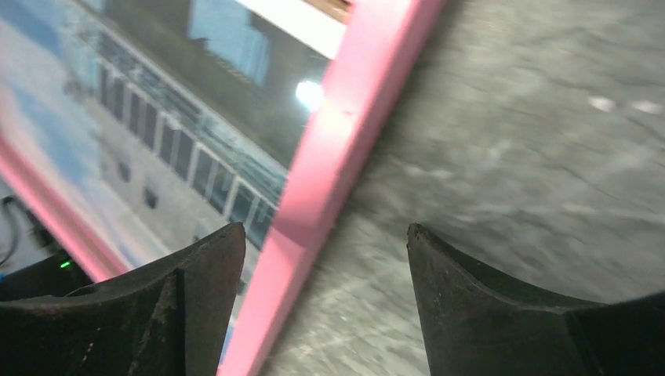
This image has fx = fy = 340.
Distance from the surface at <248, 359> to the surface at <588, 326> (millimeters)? 214
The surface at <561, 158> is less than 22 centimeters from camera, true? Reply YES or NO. YES.
